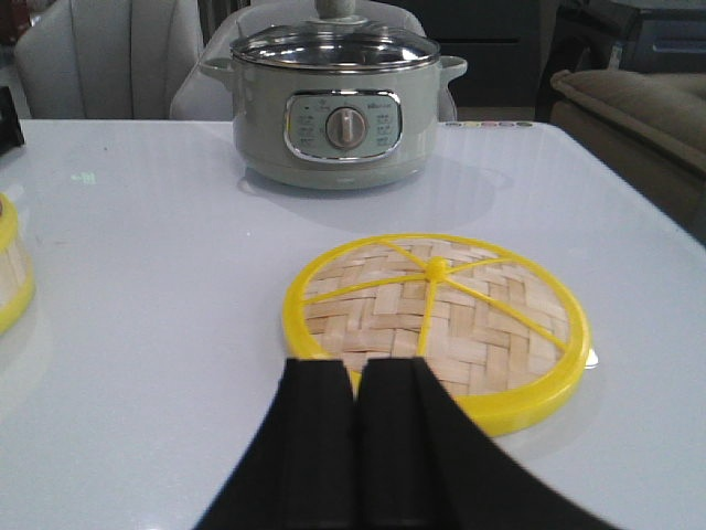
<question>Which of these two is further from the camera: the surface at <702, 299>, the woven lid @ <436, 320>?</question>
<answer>the surface at <702, 299></answer>
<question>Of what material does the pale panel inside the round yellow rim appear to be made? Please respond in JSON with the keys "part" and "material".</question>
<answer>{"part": "panel inside the yellow rim", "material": "woven bamboo"}</answer>
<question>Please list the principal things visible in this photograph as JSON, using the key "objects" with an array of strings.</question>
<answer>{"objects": ["white table", "electric cooker with a transparent lid", "round woven lid with a yellow rim", "partly visible yellow-rimmed woven item", "grey upholstered chairs", "brown cushioned seat", "black gripper fingers"]}</answer>
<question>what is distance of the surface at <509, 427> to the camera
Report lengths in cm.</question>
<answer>approx. 31.8 centimetres</answer>
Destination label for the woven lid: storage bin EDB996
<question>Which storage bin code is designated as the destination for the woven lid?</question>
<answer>EDB996</answer>
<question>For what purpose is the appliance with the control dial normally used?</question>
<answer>Cooking food</answer>
